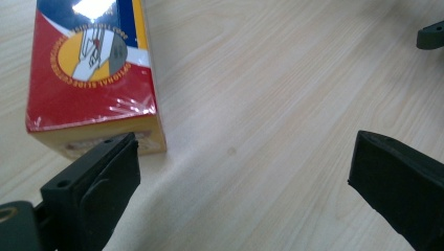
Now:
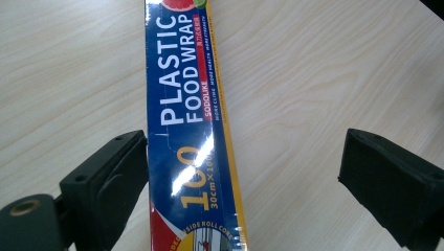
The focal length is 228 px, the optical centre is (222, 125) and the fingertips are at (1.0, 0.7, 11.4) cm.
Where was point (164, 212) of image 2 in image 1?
[50, 15]
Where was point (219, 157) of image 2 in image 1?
out of view
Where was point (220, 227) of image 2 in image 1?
[114, 28]
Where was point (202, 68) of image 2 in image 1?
out of view
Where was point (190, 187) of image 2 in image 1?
out of view
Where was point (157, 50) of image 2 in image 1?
out of view
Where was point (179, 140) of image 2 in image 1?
out of view
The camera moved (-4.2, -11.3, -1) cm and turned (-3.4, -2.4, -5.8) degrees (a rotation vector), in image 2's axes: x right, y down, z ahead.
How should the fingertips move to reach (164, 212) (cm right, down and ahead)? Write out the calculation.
Match in image 1: (50, 15)
Lens distortion: small
Without the rotation = (50, 15) rotated by (3.4, 2.4, 5.8) degrees = (72, -15)
Parallax in y = -15 − 212 = -227 px
Pixels from centre = -15 − 125 = -140 px
Depth = (focal length × move down − pixels from centre × move ahead) ÷ parallax = (228 × (-11.3) − (-140) × (-1)) ÷ (-227) = (-2576.4 − 140) ÷ (-227) = -2716.4 ÷ (-227) = 12.0 cm
Right of the camera = (x − centre x) × depth ÷ focal length = (164 − 222) × 12.0 ÷ 228 = -3.1 cm
Down from the camera = (y − centre y) × depth ÷ focal length = (212 − 125) × 12.0 ÷ 228 = 4.6 cm
From the fingertips = (right, down, depth) − fingertips = (-3.1, 4.6, 12.0) − (1.0, 0.7, 11.4) = (-4.1, 3.9, 0.6) cm
Between the fingers? no
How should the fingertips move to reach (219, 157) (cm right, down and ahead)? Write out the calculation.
Match in image 1: out of view, so can't triangulate
Depth ≈ 13.2 cm
Right of the camera = (x − centre x) × depth ÷ focal length = (219 − 222) × 13.2 ÷ 228 = -0.2 cm
Down from the camera = (y − centre y) × depth ÷ focal length = (157 − 125) × 13.2 ÷ 228 = 1.9 cm
From the fingertips = (right, down, depth) − fingertips = (-0.2, 1.9, 13.2) − (1.0, 0.7, 11.4) = (-1.2, 1.2, 1.8) cm
Between the fingers? maybe
